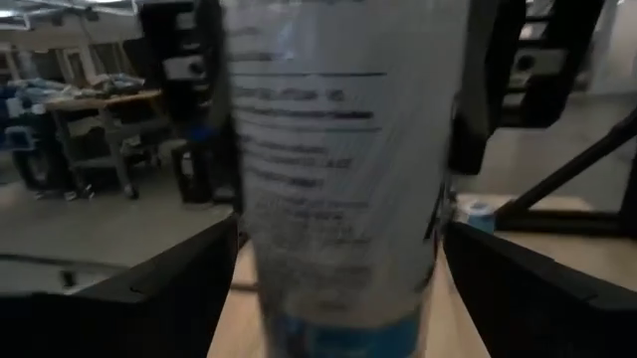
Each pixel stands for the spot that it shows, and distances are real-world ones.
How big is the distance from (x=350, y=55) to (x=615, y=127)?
2.284 ft

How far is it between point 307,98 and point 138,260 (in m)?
2.619

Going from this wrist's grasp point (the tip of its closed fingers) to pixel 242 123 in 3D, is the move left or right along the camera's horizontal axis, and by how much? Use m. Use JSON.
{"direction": "left", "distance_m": 0.030}

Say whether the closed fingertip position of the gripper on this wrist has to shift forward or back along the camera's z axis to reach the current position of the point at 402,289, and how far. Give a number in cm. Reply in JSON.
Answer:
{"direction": "back", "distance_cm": 2.5}

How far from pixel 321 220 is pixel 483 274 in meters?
0.048

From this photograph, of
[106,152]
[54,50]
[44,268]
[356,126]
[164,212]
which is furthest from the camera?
[54,50]

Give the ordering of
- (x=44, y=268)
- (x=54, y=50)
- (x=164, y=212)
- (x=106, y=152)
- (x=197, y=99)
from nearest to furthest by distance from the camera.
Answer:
(x=197, y=99) < (x=44, y=268) < (x=164, y=212) < (x=106, y=152) < (x=54, y=50)

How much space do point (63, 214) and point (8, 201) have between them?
1051 millimetres

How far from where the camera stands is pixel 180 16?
136 mm

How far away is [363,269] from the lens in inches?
3.19

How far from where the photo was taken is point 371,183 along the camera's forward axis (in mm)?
75

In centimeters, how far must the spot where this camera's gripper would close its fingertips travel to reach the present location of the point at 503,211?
65.8

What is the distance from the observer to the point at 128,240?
8.409ft

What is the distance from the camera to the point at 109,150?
3427mm

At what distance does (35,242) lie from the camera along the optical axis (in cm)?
262.2

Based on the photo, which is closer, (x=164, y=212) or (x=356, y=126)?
(x=356, y=126)

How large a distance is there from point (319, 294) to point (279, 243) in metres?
0.017

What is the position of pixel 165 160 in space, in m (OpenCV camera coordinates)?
(-1.943, -0.270, 4.019)

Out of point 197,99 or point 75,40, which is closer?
point 197,99

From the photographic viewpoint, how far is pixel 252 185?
83 mm

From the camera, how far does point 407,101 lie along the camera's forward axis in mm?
72

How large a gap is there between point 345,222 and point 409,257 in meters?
0.020

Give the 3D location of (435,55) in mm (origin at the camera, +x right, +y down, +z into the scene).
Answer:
(26, -28, 72)

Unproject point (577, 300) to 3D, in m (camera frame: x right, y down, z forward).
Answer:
(0.049, 0.023, 0.060)

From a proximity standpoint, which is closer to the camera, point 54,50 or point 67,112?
point 67,112

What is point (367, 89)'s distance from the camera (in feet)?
0.228

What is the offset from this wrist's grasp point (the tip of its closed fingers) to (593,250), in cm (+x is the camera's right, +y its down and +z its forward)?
(48.2, 10.4, 46.5)
